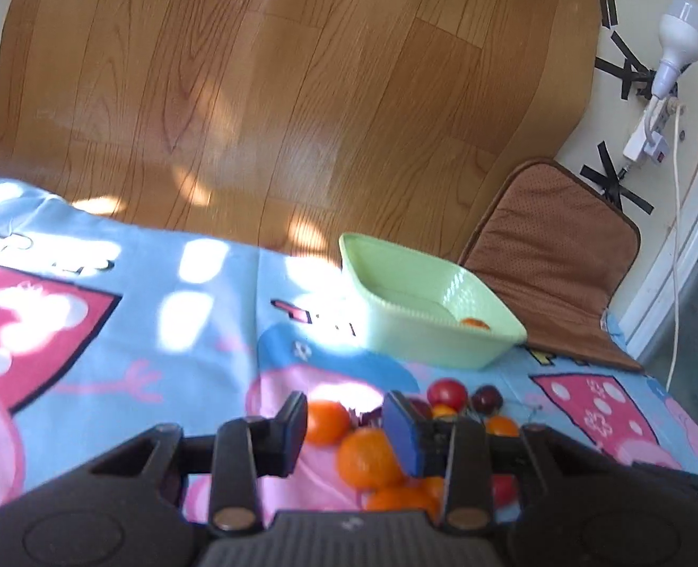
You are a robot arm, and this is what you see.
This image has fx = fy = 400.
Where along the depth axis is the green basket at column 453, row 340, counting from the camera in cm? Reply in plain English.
The green basket at column 453, row 340 lies at roughly 32.1 centimetres from the camera.

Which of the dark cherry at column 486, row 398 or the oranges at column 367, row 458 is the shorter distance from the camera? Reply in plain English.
When the dark cherry at column 486, row 398 and the oranges at column 367, row 458 are compared by distance to the camera, the closer is the oranges.

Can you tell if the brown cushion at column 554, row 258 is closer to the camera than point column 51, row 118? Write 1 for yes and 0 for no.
0

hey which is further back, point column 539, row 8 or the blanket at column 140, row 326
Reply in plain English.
Checking point column 539, row 8 against the blanket at column 140, row 326, the farther from the camera turns out to be point column 539, row 8.

